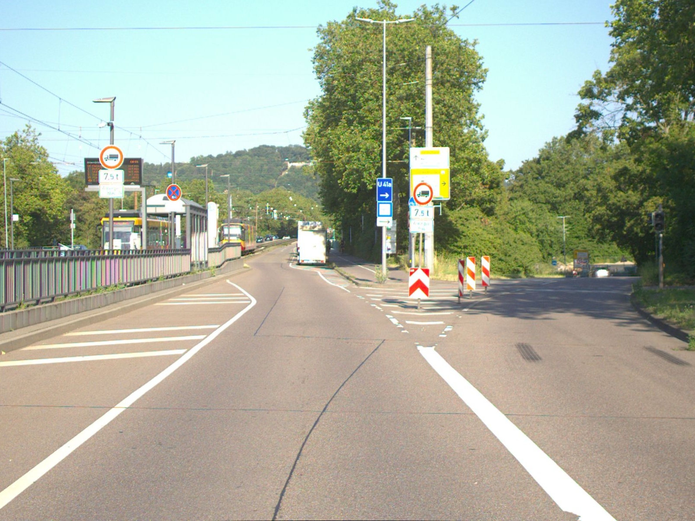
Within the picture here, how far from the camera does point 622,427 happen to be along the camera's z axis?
13.3 m

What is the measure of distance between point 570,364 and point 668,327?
1124 centimetres

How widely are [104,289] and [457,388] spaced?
16.4m

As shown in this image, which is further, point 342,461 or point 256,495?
point 342,461

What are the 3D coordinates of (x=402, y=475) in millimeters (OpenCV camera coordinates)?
(374, 1455, 10155)

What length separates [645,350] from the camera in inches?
940

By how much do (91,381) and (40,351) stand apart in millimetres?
4617

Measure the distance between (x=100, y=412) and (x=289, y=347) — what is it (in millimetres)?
9889

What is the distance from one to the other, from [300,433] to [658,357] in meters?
11.5

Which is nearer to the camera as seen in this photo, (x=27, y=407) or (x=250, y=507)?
(x=250, y=507)

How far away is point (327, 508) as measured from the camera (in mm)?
8839

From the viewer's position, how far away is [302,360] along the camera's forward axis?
20662 millimetres

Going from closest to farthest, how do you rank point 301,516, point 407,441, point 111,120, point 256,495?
point 301,516
point 256,495
point 407,441
point 111,120

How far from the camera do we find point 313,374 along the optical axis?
721 inches

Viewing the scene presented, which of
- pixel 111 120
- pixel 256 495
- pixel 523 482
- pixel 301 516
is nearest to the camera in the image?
pixel 301 516

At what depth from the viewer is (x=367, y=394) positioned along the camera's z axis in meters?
15.8

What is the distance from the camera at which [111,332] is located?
85.0ft

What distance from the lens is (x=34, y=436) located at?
1190 centimetres

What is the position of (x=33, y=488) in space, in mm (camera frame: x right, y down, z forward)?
(-1993, 1437, 9417)

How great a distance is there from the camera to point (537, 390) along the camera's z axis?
16.9m

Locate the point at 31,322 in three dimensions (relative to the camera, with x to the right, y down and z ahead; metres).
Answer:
(-5.01, 0.98, 23.49)

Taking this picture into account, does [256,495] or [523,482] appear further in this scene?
[523,482]

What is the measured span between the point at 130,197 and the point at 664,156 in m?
38.6
